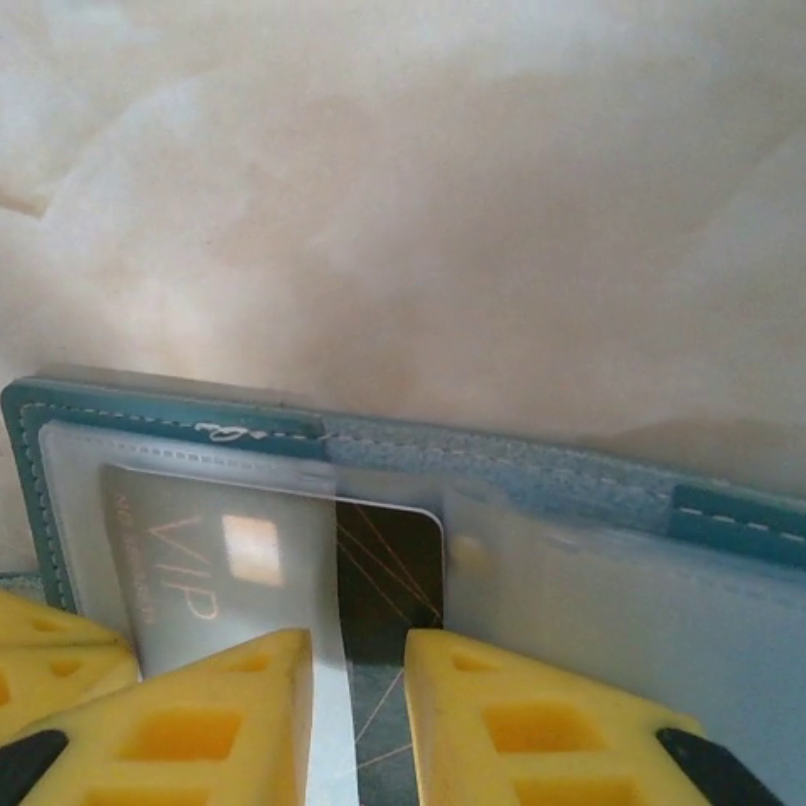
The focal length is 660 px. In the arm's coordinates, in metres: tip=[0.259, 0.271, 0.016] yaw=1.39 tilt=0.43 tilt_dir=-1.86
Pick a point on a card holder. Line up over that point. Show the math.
Card holder: pixel (719, 600)
Where the gripper would land: (366, 655)
Error right in the image: about 0.041 m
Error up in the image: about 0.021 m
Image right, in the arm's axes = (cos(yaw), sin(yaw)) = (cos(1.39), sin(1.39)) = (0.180, 0.984)
Image up, in the arm's axes = (-sin(yaw), cos(yaw)) = (-0.984, 0.180)
Move = error right * image right + error up * image up = 0.041 * (0.180, 0.984) + 0.021 * (-0.984, 0.180) = (-0.013, 0.044) m
New position = tip + move = (0.259, 0.271) + (-0.013, 0.044) = (0.246, 0.315) m
Length of the move = sqrt((-0.013)^2 + 0.044^2) = 0.046 m
Lined up to begin with (within 0.02 m)? 0.046 >= 0.02, so no
